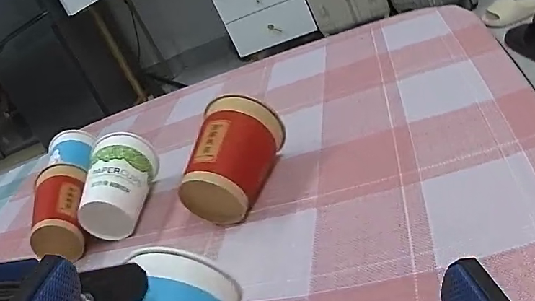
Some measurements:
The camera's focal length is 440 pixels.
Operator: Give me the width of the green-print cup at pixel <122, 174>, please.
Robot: Approximately 57 millimetres
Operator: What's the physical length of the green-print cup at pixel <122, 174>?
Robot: Approximately 103 millimetres
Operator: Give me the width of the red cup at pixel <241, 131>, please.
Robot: Approximately 61 millimetres
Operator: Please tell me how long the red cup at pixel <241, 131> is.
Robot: Approximately 102 millimetres
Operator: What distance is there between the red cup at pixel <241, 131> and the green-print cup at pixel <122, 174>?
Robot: Approximately 125 millimetres
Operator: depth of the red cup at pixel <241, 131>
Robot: Approximately 339 millimetres
